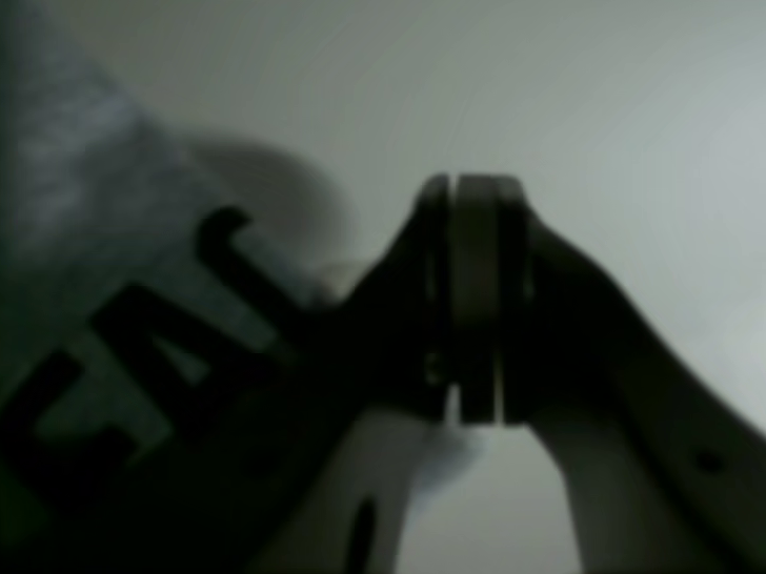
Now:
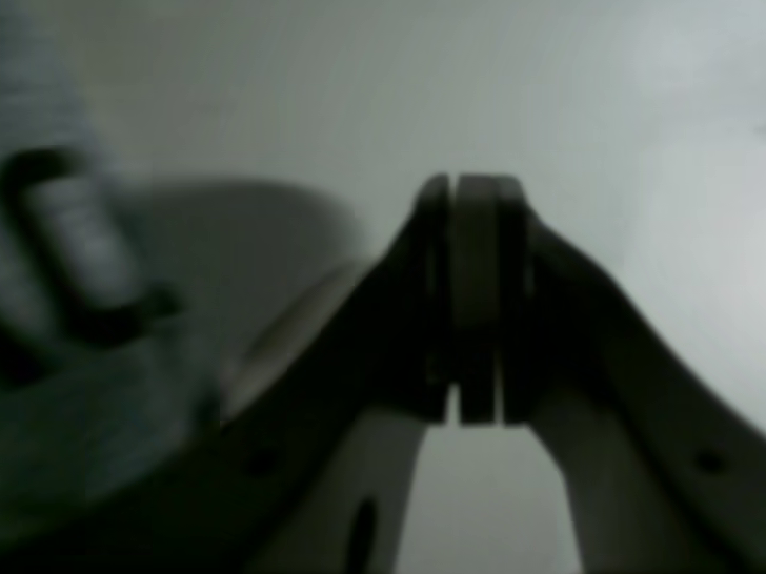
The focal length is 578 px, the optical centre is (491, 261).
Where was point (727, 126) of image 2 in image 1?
hidden
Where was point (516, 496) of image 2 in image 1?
out of view
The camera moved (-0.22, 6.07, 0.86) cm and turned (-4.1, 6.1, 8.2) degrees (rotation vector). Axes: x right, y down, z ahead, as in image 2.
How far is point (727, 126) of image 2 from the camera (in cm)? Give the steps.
Same point in image 1: hidden, so can't triangulate
Estimated depth ≈ 12.6 cm
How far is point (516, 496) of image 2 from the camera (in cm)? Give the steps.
Same point in image 1: out of view, so can't triangulate
Estimated depth ≈ 11.9 cm
